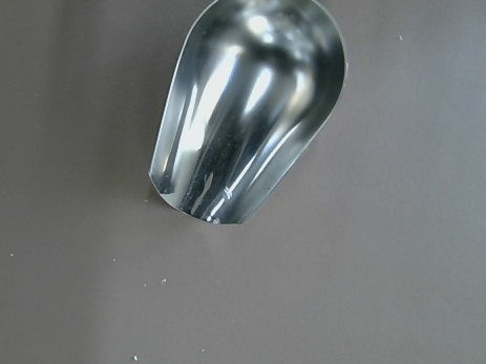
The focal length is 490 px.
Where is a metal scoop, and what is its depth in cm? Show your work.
Location: (258, 82)
Edges: (179, 56), (334, 104)
Apparent span = sqrt((334 - 179)**2 + (104 - 56)**2) = 162 px
Physical span ~ 9.6 cm
Distance from the camera = focal length * physical span / apparent span = 490 * 9.6 / 162 = 29.0 cm
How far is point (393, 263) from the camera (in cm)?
33.1
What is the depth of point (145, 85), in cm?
32.1
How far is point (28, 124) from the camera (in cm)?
31.8
